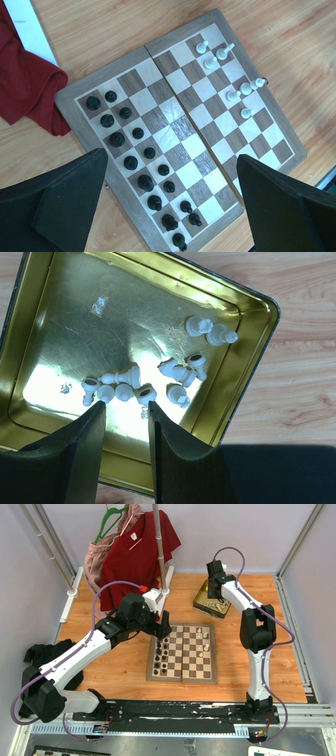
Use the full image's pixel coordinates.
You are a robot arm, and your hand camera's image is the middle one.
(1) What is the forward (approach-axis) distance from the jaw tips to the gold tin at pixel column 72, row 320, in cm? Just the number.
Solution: 7.8
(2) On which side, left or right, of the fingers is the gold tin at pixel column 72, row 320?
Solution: left
